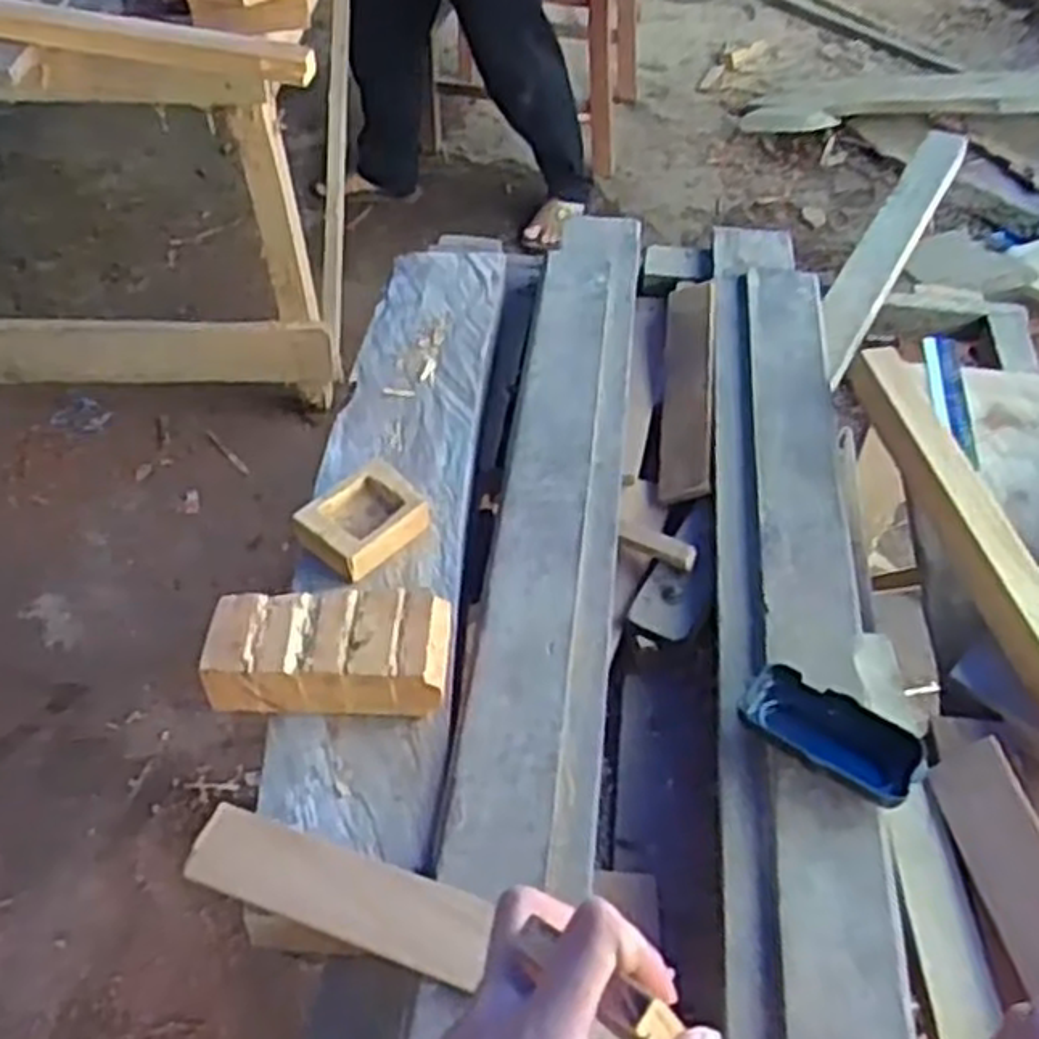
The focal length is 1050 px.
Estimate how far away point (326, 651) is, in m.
0.667
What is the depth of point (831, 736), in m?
0.658
